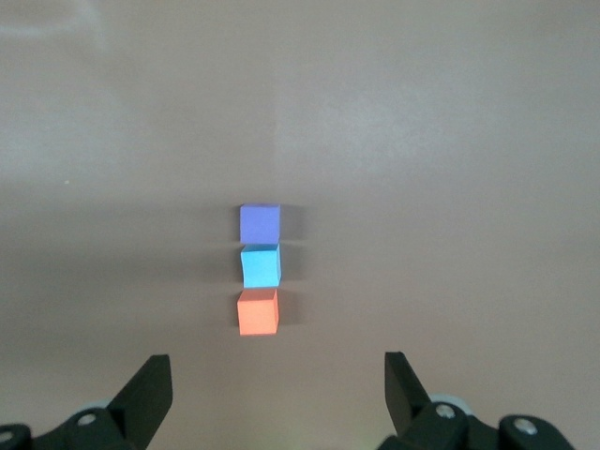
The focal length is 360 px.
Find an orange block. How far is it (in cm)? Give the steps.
Location: (257, 304)
Endpoints: (238, 312), (277, 312)
Apparent span = 277 − 238 = 39 px
Real span ≈ 6.8 cm
Distance = focal length × real span ÷ apparent span = 360 × 6.8 ÷ 39 = 62.8 cm
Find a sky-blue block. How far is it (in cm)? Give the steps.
Location: (261, 260)
Endpoints: (260, 244), (261, 286)
Apparent span = √((261 − 260)² + (286 − 244)²) = 42 px
Real span ≈ 7.1 cm
Distance = focal length × real span ÷ apparent span = 360 × 7.1 ÷ 42 = 60.9 cm
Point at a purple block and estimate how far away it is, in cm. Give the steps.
Location: (259, 219)
Endpoints: (260, 203), (260, 243)
Apparent span = 243 − 203 = 40 px
Real span ≈ 6.5 cm
Distance = focal length × real span ÷ apparent span = 360 × 6.5 ÷ 40 = 58.5 cm
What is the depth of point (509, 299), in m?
0.673
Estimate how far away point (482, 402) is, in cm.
71.6
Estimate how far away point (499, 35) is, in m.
0.586
